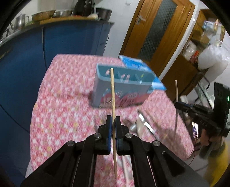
how far is the surface at [167, 99] from the utensil organizer at [122, 87] in real life
[A] 3.2 inches
[B] 6.2 inches
[C] 12.1 inches
[D] 1.6 inches
Answer: C
how far is the pink patterned tablecloth at [64, 89] from the knife at [145, 124] in real life
[A] 1.6 inches
[B] 10.9 inches
[C] 5.8 inches
[D] 3.0 inches
Answer: B
how far is the surface at [80, 80] from the surface at [145, 33] in real life
[A] 31.3 inches
[B] 49.7 inches
[C] 78.8 inches
[D] 19.8 inches
Answer: B
how far is the surface at [72, 85] from the surface at [139, 84] in real life
[A] 84.3 inches
[B] 8.3 inches
[C] 38.9 inches
[D] 17.9 inches
Answer: B
how far is the surface at [121, 131] from the surface at [50, 90] in real life
[A] 3.0 inches
[B] 4.4 inches
[C] 10.0 inches
[D] 6.7 inches
Answer: C
